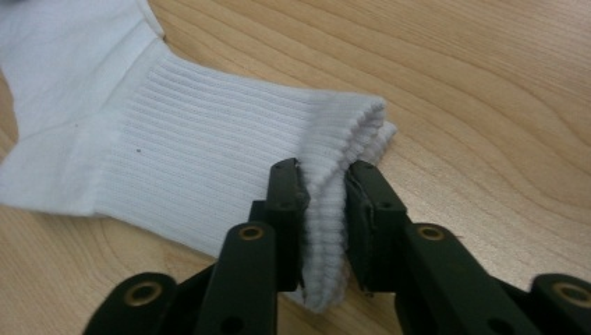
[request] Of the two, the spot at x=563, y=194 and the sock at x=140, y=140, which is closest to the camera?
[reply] spot at x=563, y=194
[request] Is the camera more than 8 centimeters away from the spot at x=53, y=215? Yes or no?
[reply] yes
